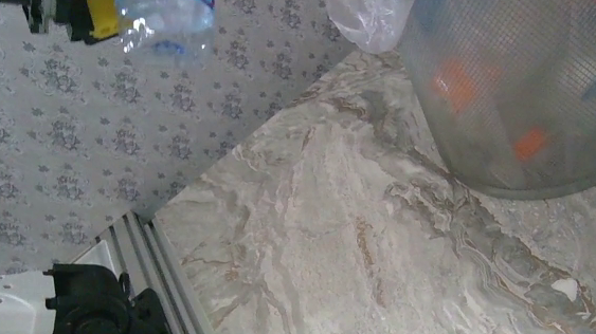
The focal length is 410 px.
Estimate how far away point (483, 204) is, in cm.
43.6
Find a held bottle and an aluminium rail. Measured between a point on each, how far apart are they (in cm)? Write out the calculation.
Held bottle: pixel (167, 11), depth ~ 31.4 cm
Aluminium rail: pixel (182, 312), depth ~ 53.0 cm
Offset across the image ~ 28.2 cm
Depth offset = 53.0 - 31.4 = 21.6 cm
Distance = sqrt(offset across the image**2 + depth offset**2) = sqrt(28.2**2 + 21.6**2) = 35.5 cm
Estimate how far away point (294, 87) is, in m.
0.77
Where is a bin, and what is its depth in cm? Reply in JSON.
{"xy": [533, 90], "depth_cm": 30.7}
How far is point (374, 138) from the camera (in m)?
0.57
